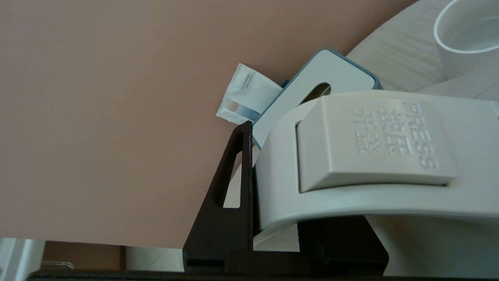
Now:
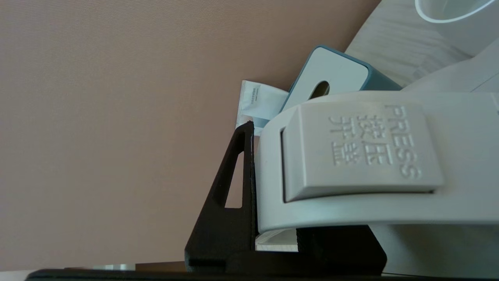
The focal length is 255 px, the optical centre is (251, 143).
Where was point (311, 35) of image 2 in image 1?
[313, 37]
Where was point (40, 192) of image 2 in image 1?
out of view
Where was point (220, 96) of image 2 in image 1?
[213, 73]
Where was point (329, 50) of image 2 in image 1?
[336, 54]
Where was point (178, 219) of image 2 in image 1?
[128, 197]
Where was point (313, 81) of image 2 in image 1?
[313, 81]
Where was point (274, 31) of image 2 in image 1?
[283, 21]
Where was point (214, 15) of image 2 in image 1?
out of view
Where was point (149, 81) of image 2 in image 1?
[142, 34]
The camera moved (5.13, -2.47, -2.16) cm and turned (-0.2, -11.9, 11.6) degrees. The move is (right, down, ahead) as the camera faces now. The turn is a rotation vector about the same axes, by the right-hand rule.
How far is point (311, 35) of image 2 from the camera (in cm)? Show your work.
Match in image 1: (313, 37)
Lens distortion: small
With the camera's turn undone = (313, 37) rotated by (0.2, 11.9, -11.6) degrees = (348, 12)
Disparity in x = 348 − 311 = 37 px
Pixels from centre = 348 − 251 = 97 px
Depth = (focal length × move right − pixels from centre × move ahead) / disparity = (255 × 5.13 − 97 × (-2.16)) / 37 = (1308.15 − (-209.52)) / 37 = 1517.67 / 37 = 41.0 cm
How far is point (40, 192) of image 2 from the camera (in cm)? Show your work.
Match in image 1: out of view, so can't triangulate
Depth ≈ 38.5 cm
